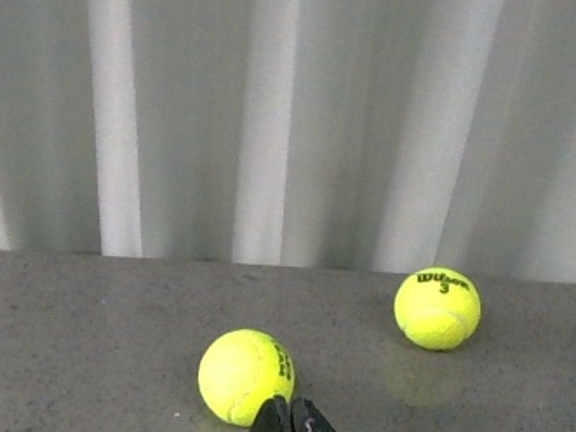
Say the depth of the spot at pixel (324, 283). 67.7 cm
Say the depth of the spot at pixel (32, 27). 59.2 cm
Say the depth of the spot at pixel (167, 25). 59.0 cm
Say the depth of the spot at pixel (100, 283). 62.8 cm
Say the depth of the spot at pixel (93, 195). 66.7 cm
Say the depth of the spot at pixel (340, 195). 68.5 cm
